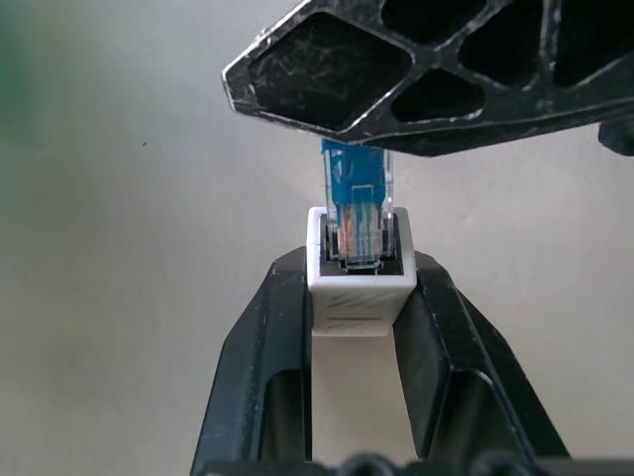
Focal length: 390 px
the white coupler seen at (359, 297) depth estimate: 78 mm.
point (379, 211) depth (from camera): 72 mm.
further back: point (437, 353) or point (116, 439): Point (116, 439).
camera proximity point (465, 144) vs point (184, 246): Point (465, 144).
